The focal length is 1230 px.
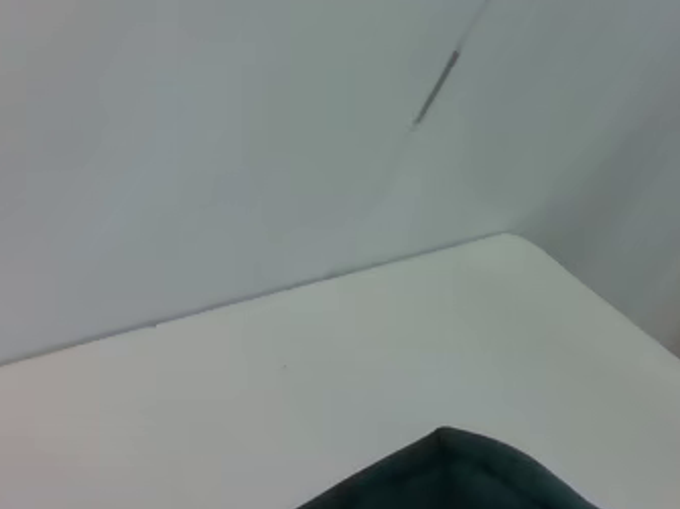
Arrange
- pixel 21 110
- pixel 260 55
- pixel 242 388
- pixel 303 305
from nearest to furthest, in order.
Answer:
pixel 21 110 → pixel 260 55 → pixel 242 388 → pixel 303 305

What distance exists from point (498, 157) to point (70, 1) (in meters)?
0.409

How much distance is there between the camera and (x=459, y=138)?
0.693m

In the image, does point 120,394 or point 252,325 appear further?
point 252,325

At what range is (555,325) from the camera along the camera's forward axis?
78.3 centimetres

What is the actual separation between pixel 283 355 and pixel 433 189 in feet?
0.525

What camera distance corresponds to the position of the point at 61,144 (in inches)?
17.10

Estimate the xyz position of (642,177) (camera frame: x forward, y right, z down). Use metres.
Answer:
(1.047, 0.259, -0.066)

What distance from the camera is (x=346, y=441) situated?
0.574 m

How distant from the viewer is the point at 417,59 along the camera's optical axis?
0.588 m

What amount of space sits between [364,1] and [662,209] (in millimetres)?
727

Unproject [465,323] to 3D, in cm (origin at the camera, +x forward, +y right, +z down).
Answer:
(72.8, 7.4, 4.1)

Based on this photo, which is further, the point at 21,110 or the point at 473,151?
the point at 473,151

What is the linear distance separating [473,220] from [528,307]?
0.067 meters

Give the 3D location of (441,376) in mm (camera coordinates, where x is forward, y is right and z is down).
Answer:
(665, 55, 66)

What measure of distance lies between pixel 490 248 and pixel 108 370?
363mm

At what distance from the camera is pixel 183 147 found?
49.2 cm

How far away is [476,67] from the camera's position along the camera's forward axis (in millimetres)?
644

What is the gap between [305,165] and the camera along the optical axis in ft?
1.892

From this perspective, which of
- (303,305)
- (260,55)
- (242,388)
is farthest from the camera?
(303,305)

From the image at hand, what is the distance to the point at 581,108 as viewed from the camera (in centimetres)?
81.1

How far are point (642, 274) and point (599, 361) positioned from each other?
1.885ft

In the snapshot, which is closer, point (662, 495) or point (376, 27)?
point (376, 27)
